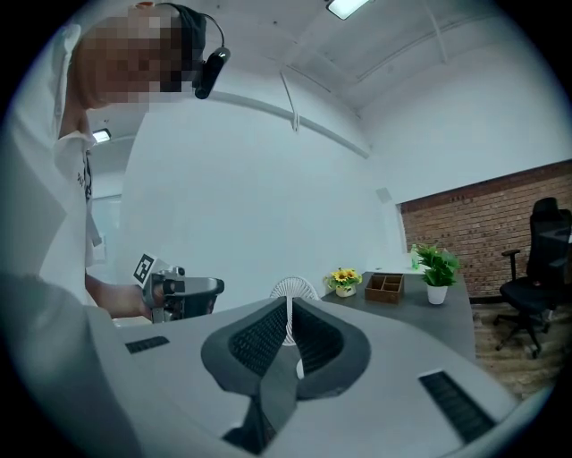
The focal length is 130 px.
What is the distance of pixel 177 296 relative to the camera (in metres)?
0.167

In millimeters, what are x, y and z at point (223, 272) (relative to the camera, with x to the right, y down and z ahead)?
(-303, 187, 570)

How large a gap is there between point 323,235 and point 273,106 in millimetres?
1035

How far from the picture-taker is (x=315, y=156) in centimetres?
101.1

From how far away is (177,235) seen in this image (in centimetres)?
48.1

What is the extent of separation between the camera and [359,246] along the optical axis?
1.175 m

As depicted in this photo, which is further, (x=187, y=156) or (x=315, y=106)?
(x=315, y=106)

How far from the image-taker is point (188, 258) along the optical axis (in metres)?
0.496

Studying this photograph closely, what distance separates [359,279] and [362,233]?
619 millimetres

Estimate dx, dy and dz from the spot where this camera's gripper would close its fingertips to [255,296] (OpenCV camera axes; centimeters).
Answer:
(-16.8, 27.4, 52.3)

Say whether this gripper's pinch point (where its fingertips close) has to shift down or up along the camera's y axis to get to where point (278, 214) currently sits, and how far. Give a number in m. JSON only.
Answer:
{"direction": "up", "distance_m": 0.152}

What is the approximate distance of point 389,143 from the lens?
146.1 cm

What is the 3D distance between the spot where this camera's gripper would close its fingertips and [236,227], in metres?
0.582

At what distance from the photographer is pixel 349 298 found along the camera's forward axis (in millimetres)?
750

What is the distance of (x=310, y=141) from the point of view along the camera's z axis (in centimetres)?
100.7

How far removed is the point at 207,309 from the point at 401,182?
2.230 metres

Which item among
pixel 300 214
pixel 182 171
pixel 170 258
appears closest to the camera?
pixel 170 258

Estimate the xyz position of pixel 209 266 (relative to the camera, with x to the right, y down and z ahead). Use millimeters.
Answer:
(-358, 154, 541)

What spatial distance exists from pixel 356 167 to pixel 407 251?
1401 mm

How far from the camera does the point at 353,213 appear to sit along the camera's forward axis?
118.9 cm

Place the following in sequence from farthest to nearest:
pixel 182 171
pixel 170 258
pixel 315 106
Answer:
pixel 315 106
pixel 182 171
pixel 170 258

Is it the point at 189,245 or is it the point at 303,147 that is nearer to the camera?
the point at 189,245

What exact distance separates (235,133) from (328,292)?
3.955 feet

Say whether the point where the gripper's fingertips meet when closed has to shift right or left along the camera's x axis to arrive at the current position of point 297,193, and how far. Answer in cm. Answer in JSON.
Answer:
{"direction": "right", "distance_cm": 5.5}

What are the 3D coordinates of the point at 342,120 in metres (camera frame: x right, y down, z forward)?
(0.667, -1.405, 1.347)

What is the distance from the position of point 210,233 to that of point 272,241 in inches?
12.27

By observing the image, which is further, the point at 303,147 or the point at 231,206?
the point at 303,147
